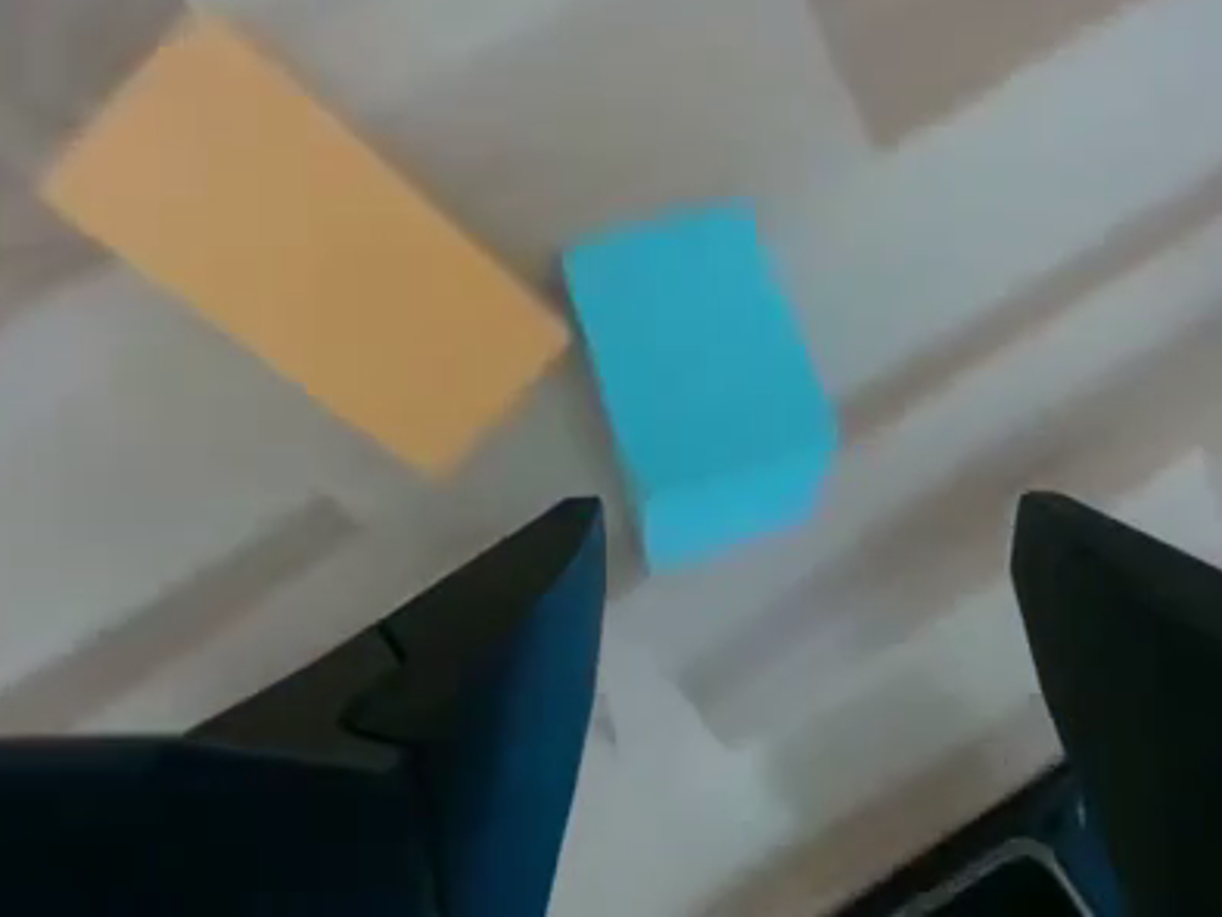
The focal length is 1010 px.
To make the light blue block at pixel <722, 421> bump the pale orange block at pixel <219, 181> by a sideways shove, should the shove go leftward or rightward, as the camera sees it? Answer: leftward
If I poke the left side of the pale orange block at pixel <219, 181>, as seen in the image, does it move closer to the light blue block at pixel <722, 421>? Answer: yes
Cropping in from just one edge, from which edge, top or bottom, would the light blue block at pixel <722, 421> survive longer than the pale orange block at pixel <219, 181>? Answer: top
